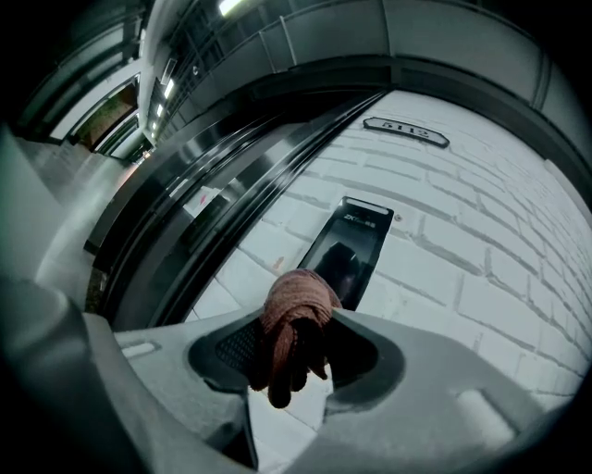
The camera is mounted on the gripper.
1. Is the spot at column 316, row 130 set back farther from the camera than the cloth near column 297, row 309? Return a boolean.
True
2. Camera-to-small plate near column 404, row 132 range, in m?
0.280 metres
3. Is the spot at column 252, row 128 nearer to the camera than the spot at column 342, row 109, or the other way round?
The spot at column 342, row 109
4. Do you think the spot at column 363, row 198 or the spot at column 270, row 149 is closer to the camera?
The spot at column 363, row 198
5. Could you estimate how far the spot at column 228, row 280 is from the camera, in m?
0.191 metres
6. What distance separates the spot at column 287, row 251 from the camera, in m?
0.193 metres
